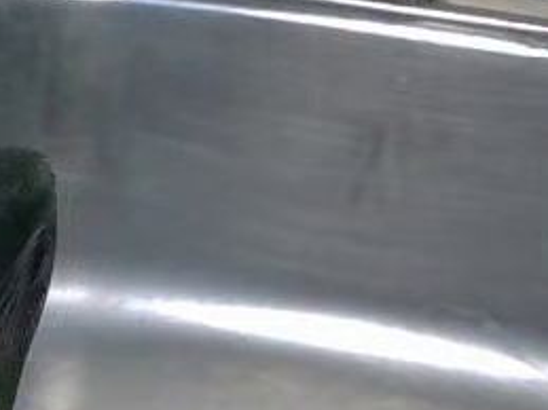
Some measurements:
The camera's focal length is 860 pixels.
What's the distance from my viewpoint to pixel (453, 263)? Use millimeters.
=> about 439 millimeters
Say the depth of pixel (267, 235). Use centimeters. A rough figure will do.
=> about 43 centimeters
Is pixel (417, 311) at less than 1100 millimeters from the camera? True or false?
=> true
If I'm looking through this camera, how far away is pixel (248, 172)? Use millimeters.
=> about 420 millimeters
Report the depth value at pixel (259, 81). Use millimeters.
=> about 400 millimeters
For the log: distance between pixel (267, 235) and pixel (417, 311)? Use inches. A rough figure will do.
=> about 4 inches
